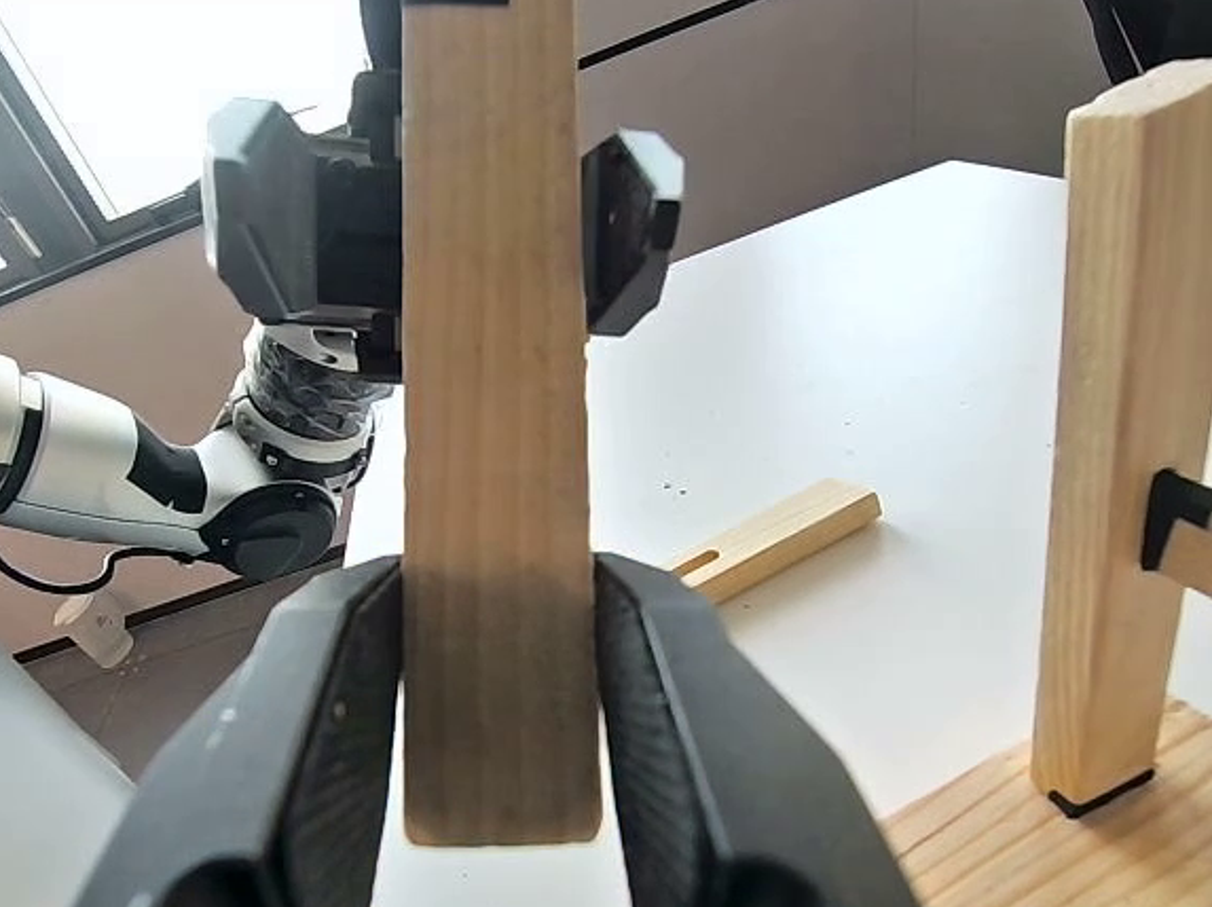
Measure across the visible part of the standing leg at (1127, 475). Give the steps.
Physical size ≈ 20.7 cm
Edge pixels: (1110, 798), (1150, 72)
Size in the image = √((1150 − 1110)² + (798 − 72)²) = 727 px
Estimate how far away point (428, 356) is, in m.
0.10
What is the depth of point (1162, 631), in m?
0.18
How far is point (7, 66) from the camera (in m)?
1.07
